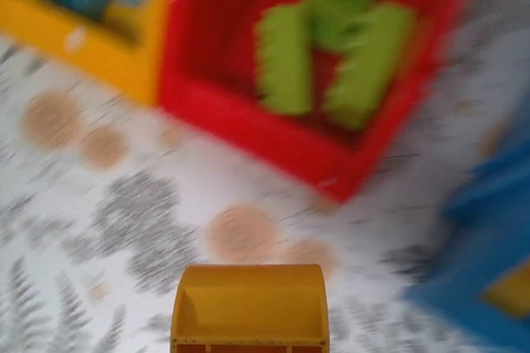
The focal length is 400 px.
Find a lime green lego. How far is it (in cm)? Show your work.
Position in the image: (364, 76)
Endpoints: (340, 123), (398, 4)
Size in the image = √((398 − 340)² + (123 − 4)²) = 132 px
True size ≈ 7.0 cm
Depth = focal length × true size ÷ size in the image = 400 × 7.0 ÷ 132 = 21.2 cm
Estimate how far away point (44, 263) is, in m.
0.247
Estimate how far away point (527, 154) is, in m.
0.161
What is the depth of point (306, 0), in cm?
22.4
